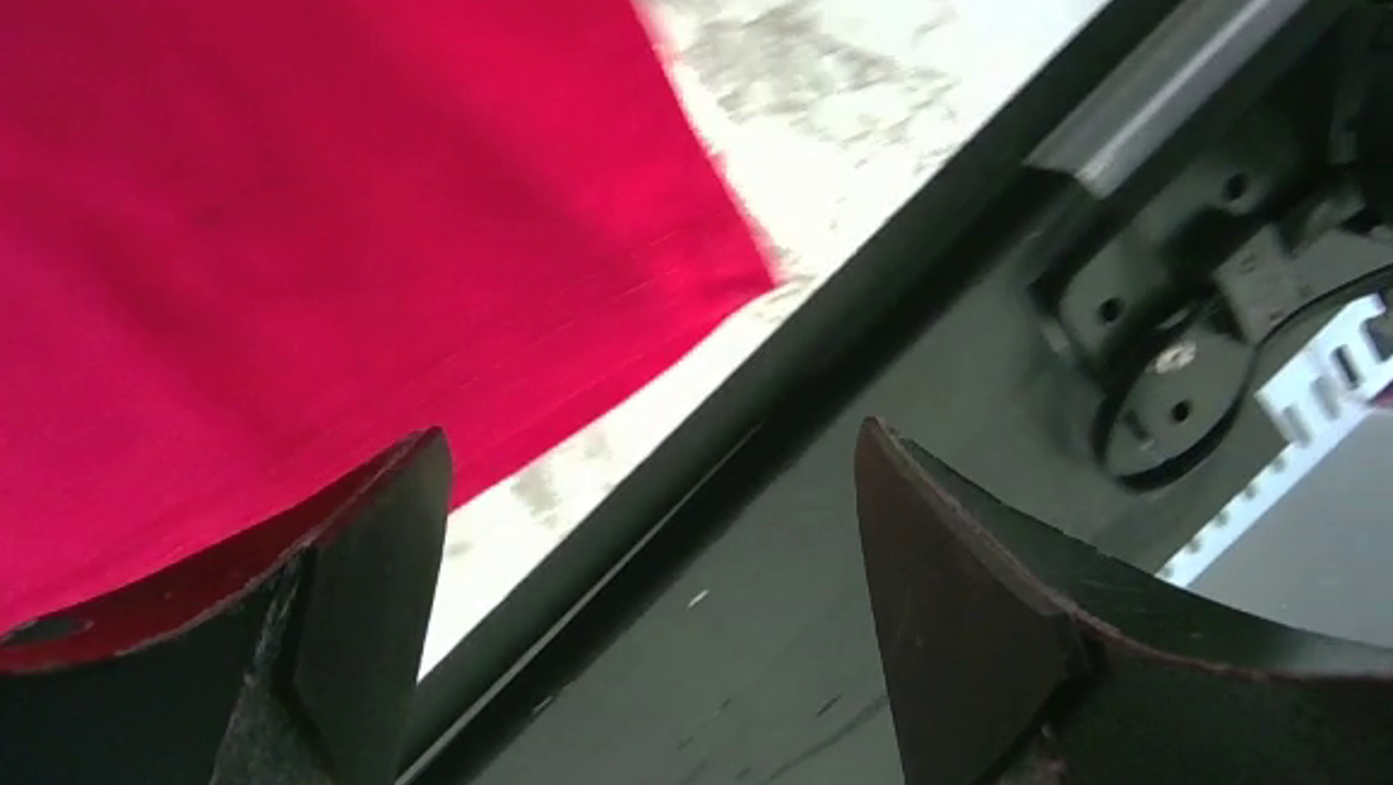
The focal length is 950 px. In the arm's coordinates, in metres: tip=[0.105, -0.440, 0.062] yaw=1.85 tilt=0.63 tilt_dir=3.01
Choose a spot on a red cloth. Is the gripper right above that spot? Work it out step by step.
Red cloth: at (289, 157)
Where the gripper would land: (581, 355)
Offset right in the picture: about -0.052 m
Offset up in the picture: about 0.044 m
Picture right, in the arm's axes = (cos(yaw), sin(yaw)) = (cos(1.85), sin(1.85)) = (-0.276, 0.961)
Picture up, in the arm's axes = (-sin(yaw), cos(yaw)) = (-0.961, -0.276)
Move = offset right * picture right + offset up * picture up = -0.052 * (-0.276, 0.961) + 0.044 * (-0.961, -0.276) = (-0.028, -0.062) m
Target = tip + move = (0.105, -0.440) + (-0.028, -0.062) = (0.077, -0.502) m
Distance to move = sqrt((-0.028)^2 + (-0.062)^2) = 0.068 m
Lined up (within 0.02 m)? 0.068 >= 0.02, so no
